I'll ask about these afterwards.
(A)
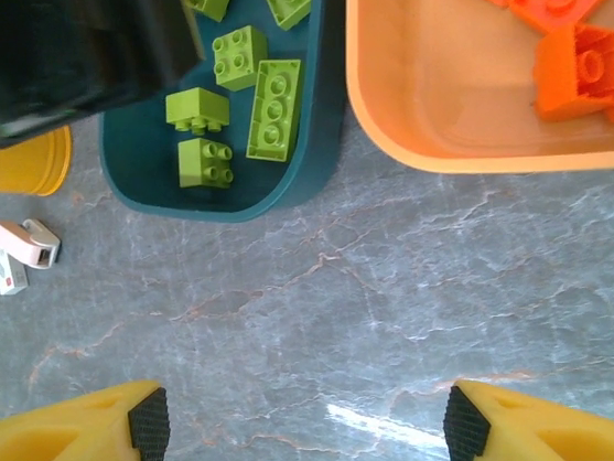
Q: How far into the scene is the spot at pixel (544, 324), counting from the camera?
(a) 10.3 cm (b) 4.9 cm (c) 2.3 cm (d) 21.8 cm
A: (d) 21.8 cm
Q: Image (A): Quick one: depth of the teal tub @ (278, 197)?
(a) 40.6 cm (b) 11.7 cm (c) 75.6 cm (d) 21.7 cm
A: (d) 21.7 cm
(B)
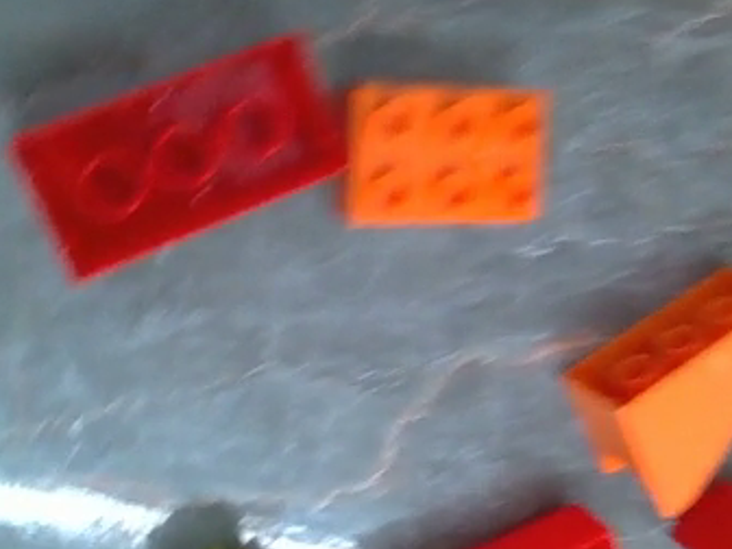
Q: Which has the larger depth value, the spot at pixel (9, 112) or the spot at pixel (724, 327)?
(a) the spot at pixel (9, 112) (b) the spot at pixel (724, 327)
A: (b) the spot at pixel (724, 327)
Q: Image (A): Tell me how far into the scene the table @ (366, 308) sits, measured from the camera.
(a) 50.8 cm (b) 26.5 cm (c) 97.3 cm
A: (b) 26.5 cm
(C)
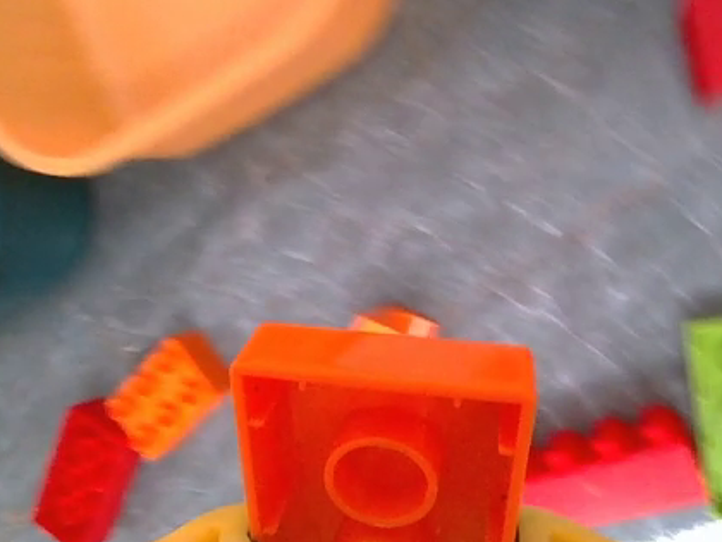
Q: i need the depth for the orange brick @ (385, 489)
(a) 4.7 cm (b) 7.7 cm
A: (b) 7.7 cm
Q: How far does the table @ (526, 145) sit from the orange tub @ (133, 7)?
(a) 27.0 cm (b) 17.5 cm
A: (b) 17.5 cm
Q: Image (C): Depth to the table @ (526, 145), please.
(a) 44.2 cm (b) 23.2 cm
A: (b) 23.2 cm
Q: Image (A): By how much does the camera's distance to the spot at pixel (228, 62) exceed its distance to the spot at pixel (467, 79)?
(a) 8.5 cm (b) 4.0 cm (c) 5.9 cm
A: (c) 5.9 cm
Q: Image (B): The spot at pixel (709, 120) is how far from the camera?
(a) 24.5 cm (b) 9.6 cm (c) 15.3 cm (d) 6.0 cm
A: (a) 24.5 cm
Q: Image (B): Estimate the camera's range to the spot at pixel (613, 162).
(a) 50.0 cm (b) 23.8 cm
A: (b) 23.8 cm
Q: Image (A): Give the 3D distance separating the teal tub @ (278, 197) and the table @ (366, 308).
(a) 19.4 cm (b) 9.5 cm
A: (b) 9.5 cm
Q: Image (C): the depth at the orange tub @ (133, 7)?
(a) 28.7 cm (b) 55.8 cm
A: (a) 28.7 cm
